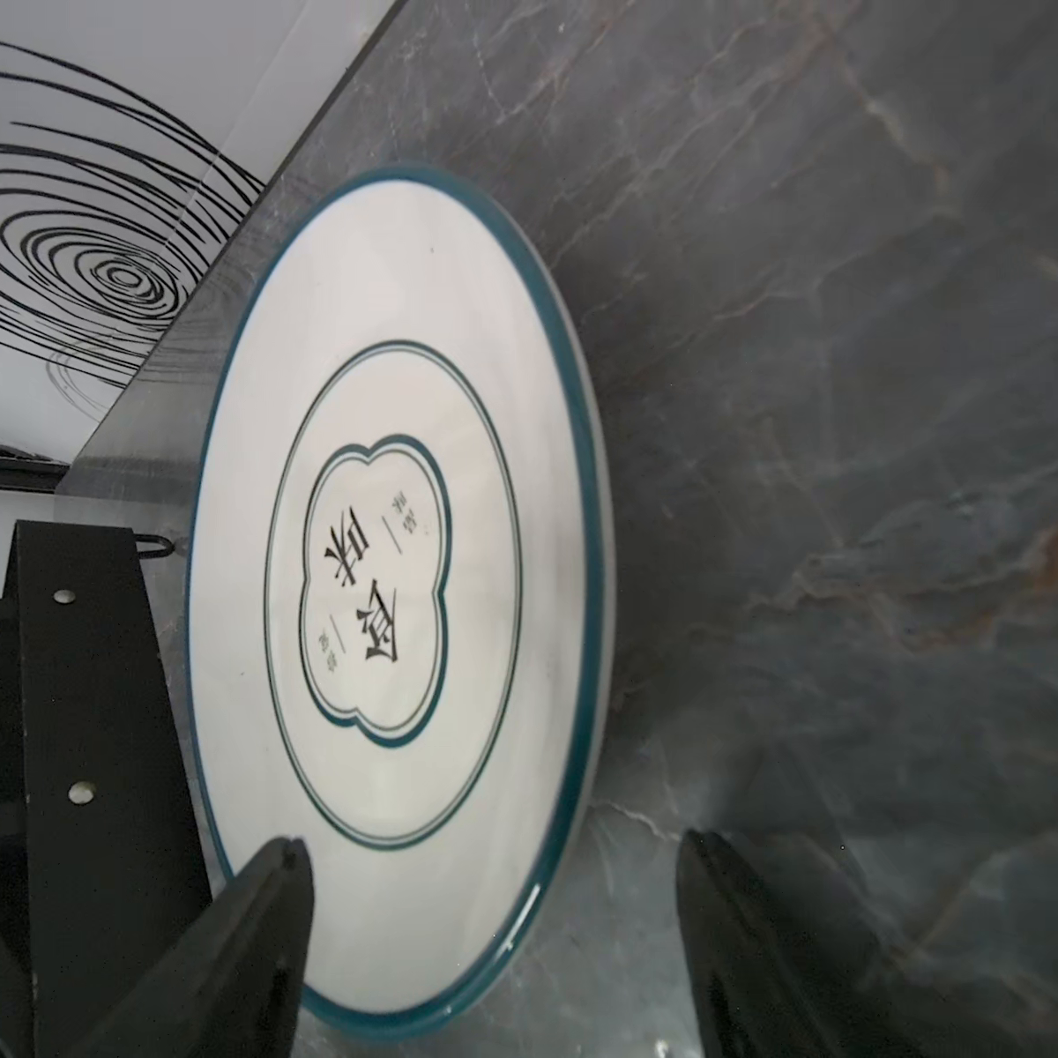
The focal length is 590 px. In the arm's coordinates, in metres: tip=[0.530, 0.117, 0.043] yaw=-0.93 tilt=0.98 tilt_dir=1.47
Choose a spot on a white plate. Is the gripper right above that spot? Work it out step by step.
White plate: pixel (400, 578)
Where the gripper would land: (528, 853)
Offset right in the picture ≈ -0.062 m
Offset up in the picture ≈ 0.045 m
Picture right, in the arm's axes = (cos(yaw), sin(yaw)) = (cos(-0.93), sin(-0.93)) = (0.598, -0.802)
Picture up, in the arm's axes = (-sin(yaw), cos(yaw)) = (0.802, 0.598)
Move = offset right × picture right + offset up × picture up = -0.062 × (0.598, -0.802) + 0.045 × (0.802, 0.598) = (-0.001, 0.077) m
Goal = tip + move = (0.530, 0.117) + (-0.001, 0.077) = (0.529, 0.194) m
Distance to move = √((-0.001)² + 0.077²) = 0.077 m
Lined up (within 0.02 m)? 0.077 ≥ 0.02, so no
